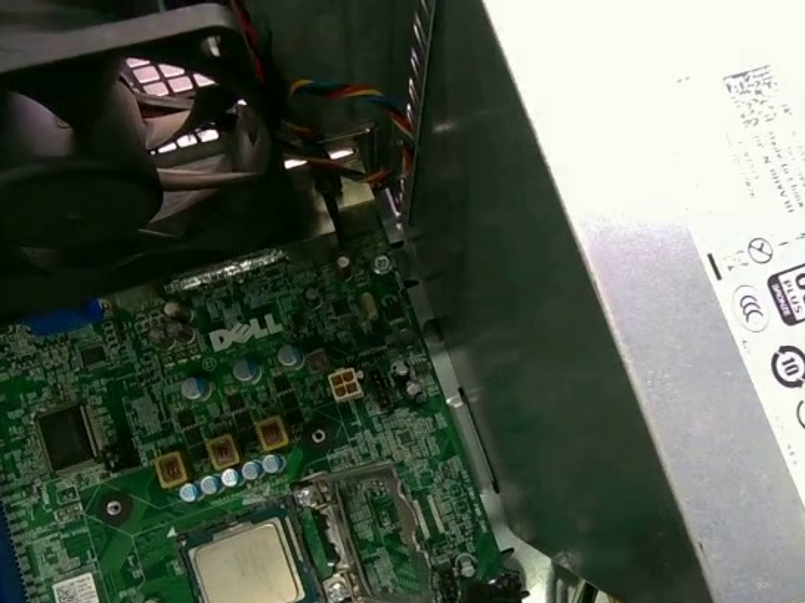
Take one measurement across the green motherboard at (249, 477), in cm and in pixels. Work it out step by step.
Actual span ≈ 15.9 cm
Endpoints: (14, 543), (452, 421)
Span in the image = √((452 − 14)² + (543 − 421)²) = 455 px
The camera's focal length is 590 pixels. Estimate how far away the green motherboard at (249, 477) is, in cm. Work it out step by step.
Distance = focal length × actual span / span in the image = 590 × 15.9 / 455 = 20.6 cm
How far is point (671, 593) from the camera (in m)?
0.101
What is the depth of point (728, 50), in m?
0.101
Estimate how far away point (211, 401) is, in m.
0.217
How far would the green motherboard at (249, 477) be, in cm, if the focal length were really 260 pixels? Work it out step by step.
Distance = focal length × actual span / span in the image = 260 × 15.9 / 455 = 9.1 cm
